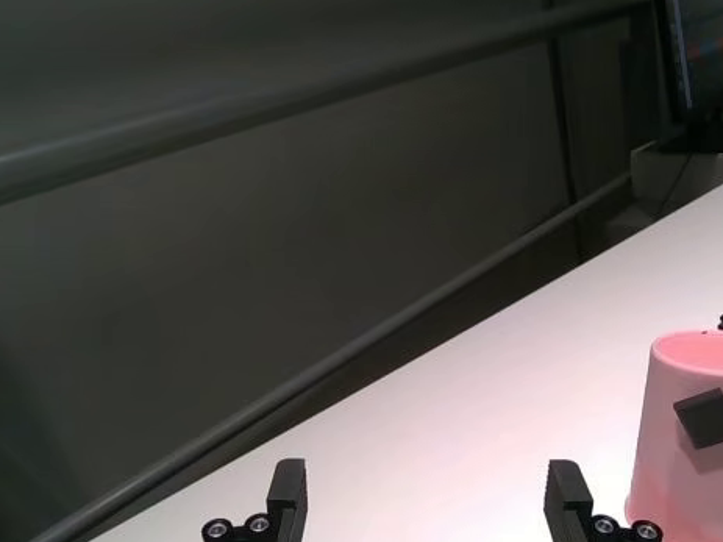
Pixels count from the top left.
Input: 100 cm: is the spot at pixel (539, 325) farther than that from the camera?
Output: No
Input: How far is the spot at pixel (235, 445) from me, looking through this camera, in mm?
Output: 931 mm
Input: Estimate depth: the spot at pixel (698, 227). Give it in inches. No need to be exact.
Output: 26 in
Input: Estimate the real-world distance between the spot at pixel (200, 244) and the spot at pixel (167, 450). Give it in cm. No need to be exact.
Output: 31 cm
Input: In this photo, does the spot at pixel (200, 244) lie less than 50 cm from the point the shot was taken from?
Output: No
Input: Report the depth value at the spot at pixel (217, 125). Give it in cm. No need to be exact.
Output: 68 cm
